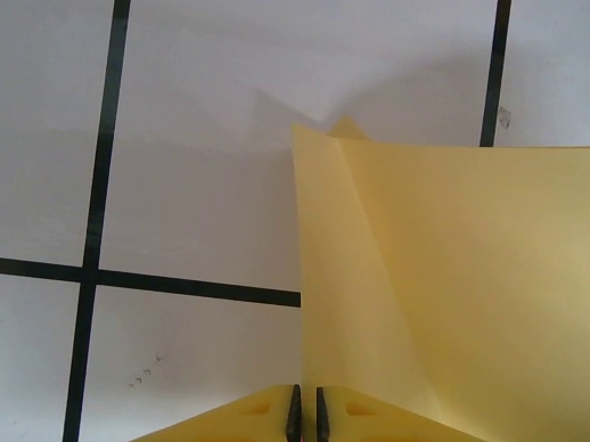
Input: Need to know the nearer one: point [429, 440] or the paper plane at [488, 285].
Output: Should be point [429, 440].
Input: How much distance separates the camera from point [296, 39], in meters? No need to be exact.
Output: About 0.12 meters from the camera.
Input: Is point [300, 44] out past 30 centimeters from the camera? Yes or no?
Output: no
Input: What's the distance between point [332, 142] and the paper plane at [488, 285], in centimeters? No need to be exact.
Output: roughly 6 centimeters
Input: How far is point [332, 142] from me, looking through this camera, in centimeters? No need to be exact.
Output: Around 12 centimeters.
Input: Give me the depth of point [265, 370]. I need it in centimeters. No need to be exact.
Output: The depth is 12 centimeters.
